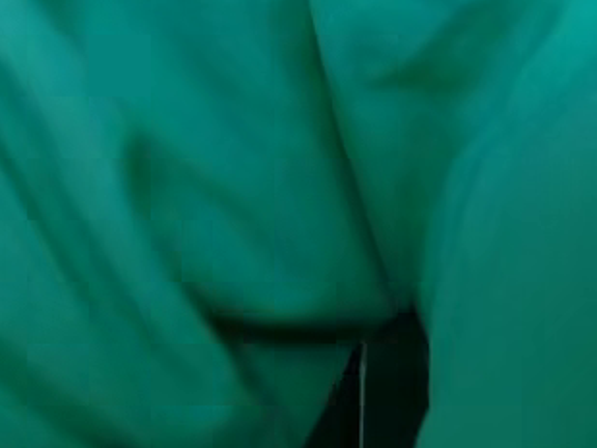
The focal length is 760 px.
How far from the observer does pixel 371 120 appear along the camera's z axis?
0.080 meters

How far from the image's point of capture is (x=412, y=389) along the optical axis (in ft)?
0.241

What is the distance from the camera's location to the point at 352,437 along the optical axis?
0.229ft

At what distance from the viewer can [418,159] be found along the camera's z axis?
0.079 metres

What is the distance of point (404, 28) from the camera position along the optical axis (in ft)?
0.255

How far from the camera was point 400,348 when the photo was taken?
2.99 inches

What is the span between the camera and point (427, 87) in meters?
0.078

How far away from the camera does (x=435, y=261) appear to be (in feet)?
0.247

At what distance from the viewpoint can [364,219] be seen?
8.4cm
